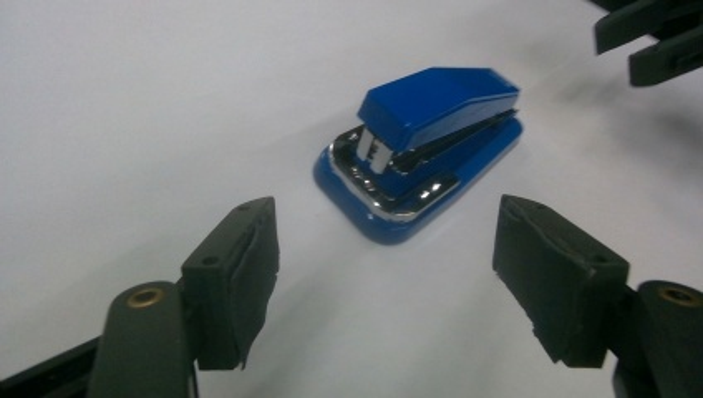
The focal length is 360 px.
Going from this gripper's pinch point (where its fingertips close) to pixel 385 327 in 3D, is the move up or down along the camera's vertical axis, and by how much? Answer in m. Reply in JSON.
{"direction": "down", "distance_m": 0.043}

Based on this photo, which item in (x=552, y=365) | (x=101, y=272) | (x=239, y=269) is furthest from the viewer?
(x=552, y=365)

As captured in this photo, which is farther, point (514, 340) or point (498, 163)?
point (498, 163)

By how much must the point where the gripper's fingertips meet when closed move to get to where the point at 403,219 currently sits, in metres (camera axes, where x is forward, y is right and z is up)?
(0.043, 0.013, -0.001)

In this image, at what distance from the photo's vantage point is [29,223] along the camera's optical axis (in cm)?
13.0

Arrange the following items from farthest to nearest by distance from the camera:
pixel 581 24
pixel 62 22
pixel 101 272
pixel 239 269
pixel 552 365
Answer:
pixel 581 24 > pixel 62 22 > pixel 552 365 > pixel 101 272 > pixel 239 269

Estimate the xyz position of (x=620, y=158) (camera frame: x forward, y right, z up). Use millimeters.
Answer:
(248, 187, 29)

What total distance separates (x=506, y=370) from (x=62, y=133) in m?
0.210

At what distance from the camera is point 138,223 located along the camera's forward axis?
5.52 inches

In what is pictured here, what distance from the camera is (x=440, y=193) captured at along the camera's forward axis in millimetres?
166

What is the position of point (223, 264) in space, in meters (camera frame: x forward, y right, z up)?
(0.067, -0.024, -0.012)

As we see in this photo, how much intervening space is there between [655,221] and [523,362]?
147mm

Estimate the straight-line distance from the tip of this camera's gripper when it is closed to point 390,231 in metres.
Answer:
0.045

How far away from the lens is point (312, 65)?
0.225 meters

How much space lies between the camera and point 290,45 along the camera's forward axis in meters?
0.232

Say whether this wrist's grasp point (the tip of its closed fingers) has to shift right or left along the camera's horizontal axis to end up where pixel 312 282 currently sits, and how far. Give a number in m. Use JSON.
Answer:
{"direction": "left", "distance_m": 0.025}

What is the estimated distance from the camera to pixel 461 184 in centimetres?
18.3

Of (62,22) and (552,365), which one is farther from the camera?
(62,22)

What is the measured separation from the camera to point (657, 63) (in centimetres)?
20.7

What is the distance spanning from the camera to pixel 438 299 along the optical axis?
15.2cm

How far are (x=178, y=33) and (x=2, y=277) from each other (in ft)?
0.507

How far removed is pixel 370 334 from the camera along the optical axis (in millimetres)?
137

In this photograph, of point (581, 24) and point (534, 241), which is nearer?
point (534, 241)

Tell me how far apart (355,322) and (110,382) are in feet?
0.327

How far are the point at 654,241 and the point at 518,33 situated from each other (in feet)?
0.696

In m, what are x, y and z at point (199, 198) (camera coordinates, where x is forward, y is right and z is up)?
(0.153, -0.065, 0.000)
